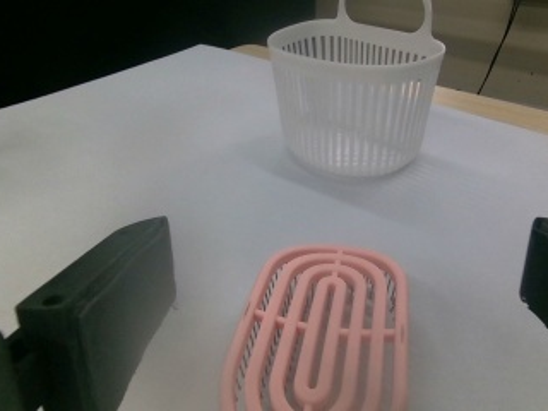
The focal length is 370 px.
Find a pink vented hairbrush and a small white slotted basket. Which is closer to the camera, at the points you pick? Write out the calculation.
Pink vented hairbrush: at (317, 355), depth ~ 15.9 cm
Small white slotted basket: at (355, 71), depth ~ 24.1 cm
Depths: 15.9 < 24.1
Answer: pink vented hairbrush
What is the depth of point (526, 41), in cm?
126.3
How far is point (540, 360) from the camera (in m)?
0.178
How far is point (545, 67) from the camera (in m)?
1.271
